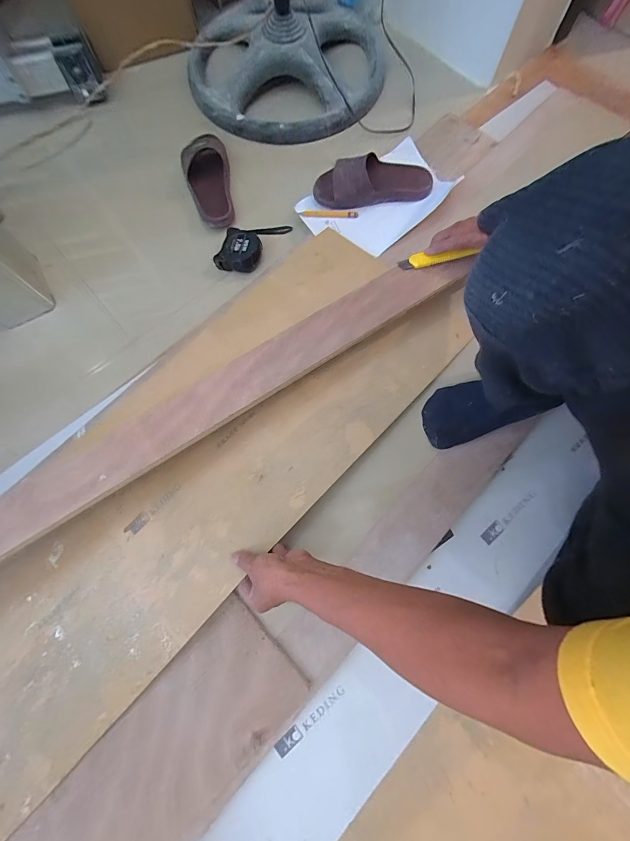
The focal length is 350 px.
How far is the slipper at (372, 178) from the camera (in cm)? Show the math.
Opposite edges: (313, 189), (431, 173)
Actual span parallel to the image plane ≈ 24.2 cm
Span in the image = √((431 − 313)² + (189 − 173)²) = 119 px
Depth = focal length × actual span ÷ span in the image = 350 × 24.2 ÷ 119 = 71.2 cm
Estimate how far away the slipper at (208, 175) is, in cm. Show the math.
Opposite edges: (199, 135), (219, 230)
Actual span parallel to the image plane ≈ 20.7 cm
Span in the image = √((219 − 199)² + (230 − 135)²) = 97 px
Depth = focal length × actual span ÷ span in the image = 350 × 20.7 ÷ 97 = 74.7 cm
